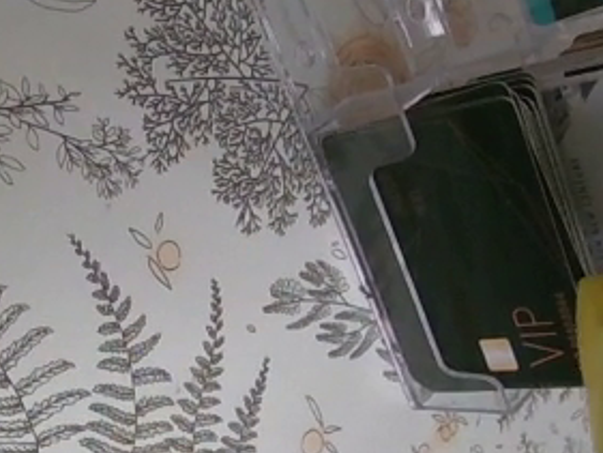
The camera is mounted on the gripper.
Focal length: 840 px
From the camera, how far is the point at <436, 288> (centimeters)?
24.7 centimeters.

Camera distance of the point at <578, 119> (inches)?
8.8 inches.

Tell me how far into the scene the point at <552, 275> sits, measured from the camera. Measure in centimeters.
23.1 centimeters.

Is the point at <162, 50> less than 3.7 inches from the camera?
No.

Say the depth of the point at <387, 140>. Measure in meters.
0.231 meters.

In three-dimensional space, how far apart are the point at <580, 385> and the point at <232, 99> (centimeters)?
12.5 centimeters.

